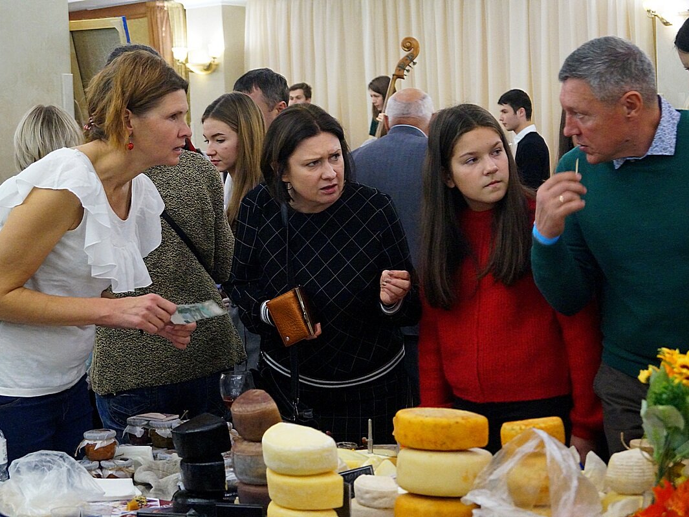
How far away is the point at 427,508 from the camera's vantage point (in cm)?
139

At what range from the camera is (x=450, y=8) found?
8533 mm

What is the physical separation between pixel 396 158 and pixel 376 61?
5921 mm

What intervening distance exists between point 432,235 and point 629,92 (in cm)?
62

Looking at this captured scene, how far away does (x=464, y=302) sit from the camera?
2.25 meters

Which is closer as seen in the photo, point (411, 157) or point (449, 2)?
point (411, 157)

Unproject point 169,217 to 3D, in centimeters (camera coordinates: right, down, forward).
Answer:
(-52, -12, 263)

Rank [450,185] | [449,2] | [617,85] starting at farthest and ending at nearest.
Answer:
[449,2], [450,185], [617,85]

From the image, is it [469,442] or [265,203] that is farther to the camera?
[265,203]

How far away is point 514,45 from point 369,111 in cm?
165

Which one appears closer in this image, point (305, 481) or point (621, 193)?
point (305, 481)

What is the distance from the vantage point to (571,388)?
225cm

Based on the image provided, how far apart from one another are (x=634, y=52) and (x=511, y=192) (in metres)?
0.46

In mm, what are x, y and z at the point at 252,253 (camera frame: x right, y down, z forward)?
(-275, -14, 2631)

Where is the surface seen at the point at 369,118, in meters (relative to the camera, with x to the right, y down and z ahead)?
(0.25, -1.45, 9.09)

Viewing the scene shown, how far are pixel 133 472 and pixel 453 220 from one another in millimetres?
1006

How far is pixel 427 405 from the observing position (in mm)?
2317

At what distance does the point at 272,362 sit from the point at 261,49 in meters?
7.43

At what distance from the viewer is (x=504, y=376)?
7.18 ft

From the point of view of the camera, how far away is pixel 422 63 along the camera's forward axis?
28.6 feet

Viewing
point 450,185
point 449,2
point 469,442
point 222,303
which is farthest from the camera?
point 449,2

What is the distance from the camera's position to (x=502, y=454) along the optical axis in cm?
137

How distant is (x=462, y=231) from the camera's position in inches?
90.8
